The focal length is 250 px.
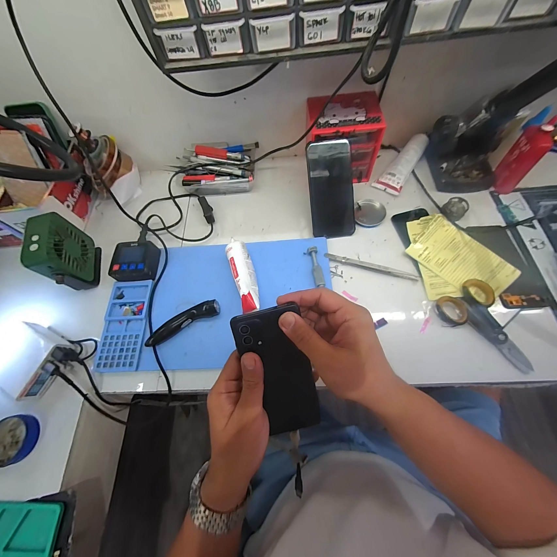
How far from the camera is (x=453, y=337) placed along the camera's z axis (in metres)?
0.374

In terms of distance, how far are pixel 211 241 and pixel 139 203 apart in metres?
0.224

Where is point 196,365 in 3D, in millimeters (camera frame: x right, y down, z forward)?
(-127, 135, 383)

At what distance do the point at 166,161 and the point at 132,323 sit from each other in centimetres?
35.6

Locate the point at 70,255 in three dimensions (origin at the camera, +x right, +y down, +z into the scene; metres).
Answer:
(-0.342, -0.038, 0.406)

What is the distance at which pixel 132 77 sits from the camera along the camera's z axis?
1.429ft

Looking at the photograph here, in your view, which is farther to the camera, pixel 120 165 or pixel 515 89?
pixel 120 165

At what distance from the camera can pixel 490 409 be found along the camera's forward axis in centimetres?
50.0

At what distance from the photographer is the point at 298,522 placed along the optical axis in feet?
0.884

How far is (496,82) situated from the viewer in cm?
42.7

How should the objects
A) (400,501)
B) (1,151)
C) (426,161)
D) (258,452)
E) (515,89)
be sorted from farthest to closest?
(426,161), (1,151), (515,89), (400,501), (258,452)

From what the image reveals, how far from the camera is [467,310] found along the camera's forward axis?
370 millimetres

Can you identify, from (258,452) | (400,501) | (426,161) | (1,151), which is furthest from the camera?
(426,161)

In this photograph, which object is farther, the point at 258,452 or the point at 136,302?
the point at 136,302

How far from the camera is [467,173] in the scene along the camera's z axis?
49.7 cm

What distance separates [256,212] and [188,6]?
293 millimetres

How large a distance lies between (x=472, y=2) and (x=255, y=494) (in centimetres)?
71.6

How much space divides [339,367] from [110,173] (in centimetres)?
55.7

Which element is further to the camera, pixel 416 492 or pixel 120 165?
pixel 120 165

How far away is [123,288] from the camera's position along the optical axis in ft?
1.426

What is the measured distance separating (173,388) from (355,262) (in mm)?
352

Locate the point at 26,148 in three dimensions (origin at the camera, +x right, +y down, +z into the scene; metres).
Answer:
(-0.424, -0.218, 0.415)

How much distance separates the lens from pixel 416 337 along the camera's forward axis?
379mm
